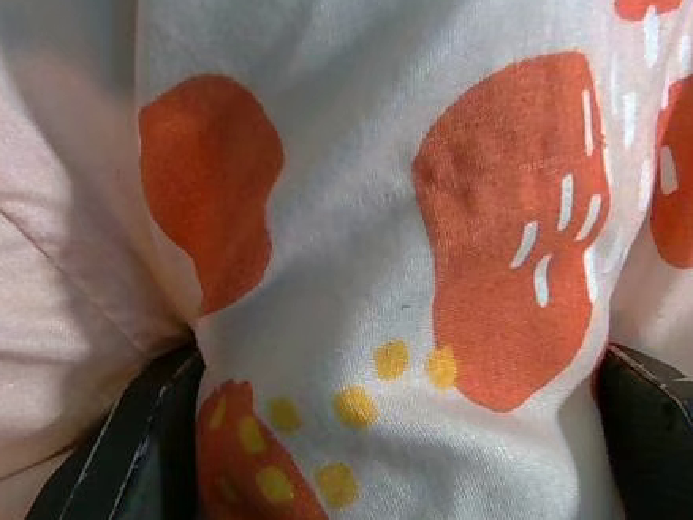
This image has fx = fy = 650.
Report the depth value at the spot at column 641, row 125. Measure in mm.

about 88 millimetres

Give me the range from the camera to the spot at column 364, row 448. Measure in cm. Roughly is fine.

about 7 centimetres

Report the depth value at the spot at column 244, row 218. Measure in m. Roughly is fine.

about 0.07 metres

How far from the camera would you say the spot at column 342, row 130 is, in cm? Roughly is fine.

about 7 centimetres

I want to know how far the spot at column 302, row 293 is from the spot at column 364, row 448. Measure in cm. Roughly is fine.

about 2 centimetres

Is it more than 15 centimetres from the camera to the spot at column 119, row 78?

no

